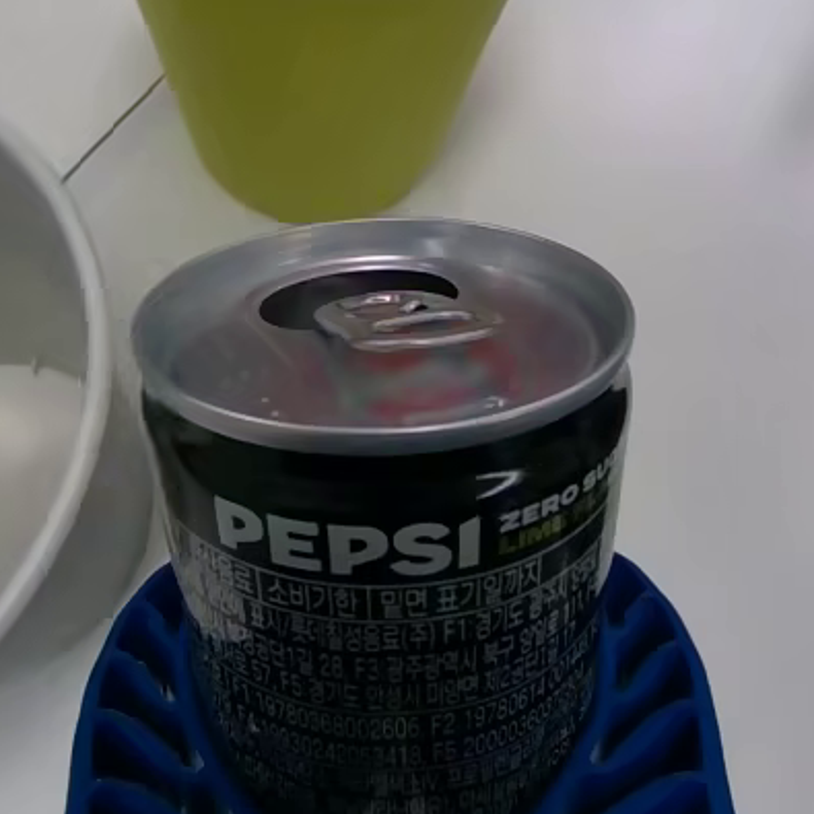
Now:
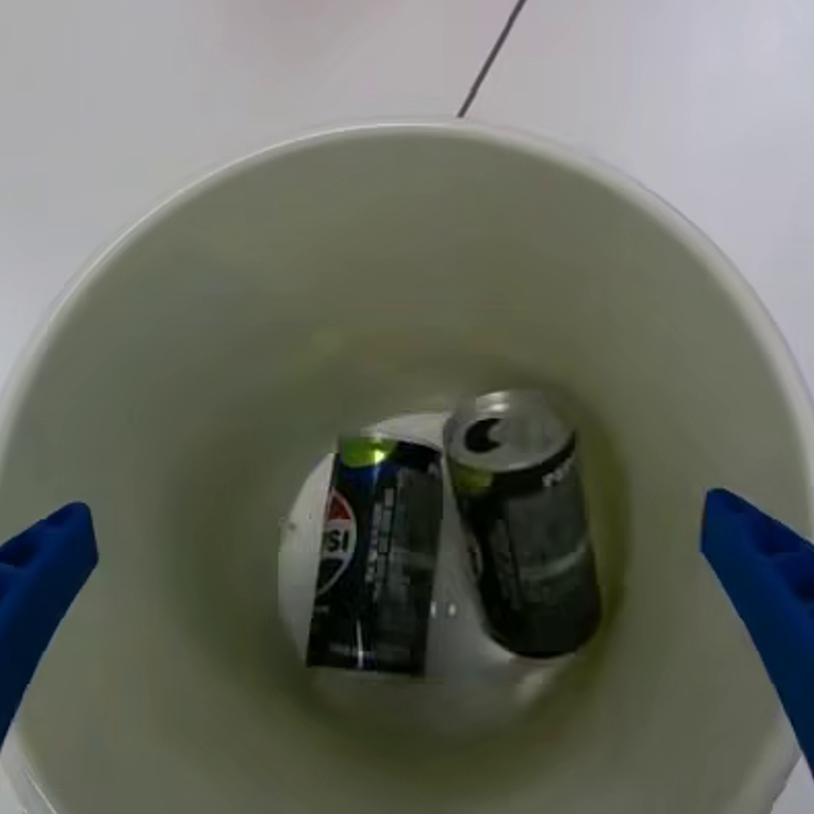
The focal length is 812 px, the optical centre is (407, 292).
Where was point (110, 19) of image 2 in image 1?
out of view
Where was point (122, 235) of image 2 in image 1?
out of view
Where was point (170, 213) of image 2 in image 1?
out of view
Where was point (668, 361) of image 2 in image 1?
out of view
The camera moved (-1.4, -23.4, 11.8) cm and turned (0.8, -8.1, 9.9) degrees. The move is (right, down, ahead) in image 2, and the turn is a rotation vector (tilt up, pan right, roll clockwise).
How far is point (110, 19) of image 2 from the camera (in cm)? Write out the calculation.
Match in image 1: out of view, so can't triangulate
Depth ≈ 56.0 cm
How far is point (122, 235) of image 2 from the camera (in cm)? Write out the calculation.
Match in image 1: out of view, so can't triangulate
Depth ≈ 22.9 cm
